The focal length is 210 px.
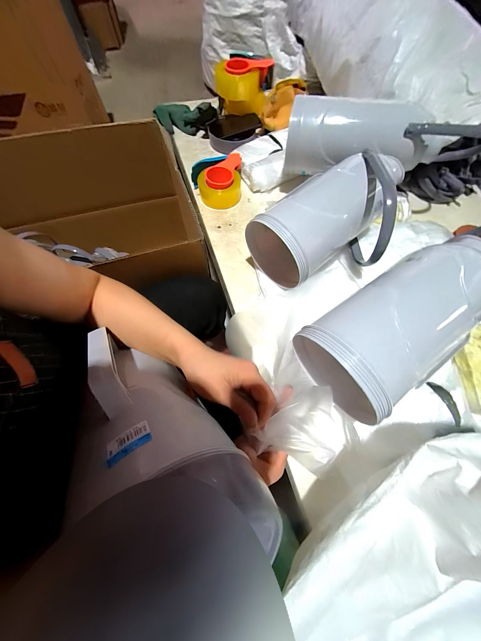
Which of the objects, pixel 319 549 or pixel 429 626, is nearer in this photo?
pixel 319 549

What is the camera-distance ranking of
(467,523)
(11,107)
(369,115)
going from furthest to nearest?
(11,107)
(369,115)
(467,523)

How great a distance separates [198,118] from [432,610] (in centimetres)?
124.6

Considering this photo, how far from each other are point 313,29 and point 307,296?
1133 millimetres

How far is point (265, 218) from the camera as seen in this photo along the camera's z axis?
378 mm

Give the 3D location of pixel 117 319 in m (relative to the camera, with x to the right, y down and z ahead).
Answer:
(-0.179, -0.001, 0.303)

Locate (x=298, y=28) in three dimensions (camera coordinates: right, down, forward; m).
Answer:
(0.231, -1.154, 0.824)

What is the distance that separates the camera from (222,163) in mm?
588

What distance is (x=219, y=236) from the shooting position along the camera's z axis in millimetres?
568

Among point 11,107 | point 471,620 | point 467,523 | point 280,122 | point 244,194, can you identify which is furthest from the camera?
point 11,107

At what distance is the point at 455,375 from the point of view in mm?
372

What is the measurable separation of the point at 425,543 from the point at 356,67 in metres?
1.126

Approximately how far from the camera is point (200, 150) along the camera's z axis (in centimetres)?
71.6

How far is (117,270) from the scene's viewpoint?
44.1 centimetres

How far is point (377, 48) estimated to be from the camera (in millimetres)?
587

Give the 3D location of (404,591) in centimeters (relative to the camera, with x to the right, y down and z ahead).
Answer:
(18.5, 30.7, 23.6)

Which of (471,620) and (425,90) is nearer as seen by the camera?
(471,620)

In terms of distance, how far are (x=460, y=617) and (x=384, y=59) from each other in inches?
46.38

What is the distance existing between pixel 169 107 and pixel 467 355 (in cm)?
107.0

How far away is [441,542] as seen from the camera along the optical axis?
0.780ft

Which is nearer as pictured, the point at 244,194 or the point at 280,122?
the point at 244,194

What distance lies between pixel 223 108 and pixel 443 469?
1094 millimetres

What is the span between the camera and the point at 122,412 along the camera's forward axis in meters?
0.208
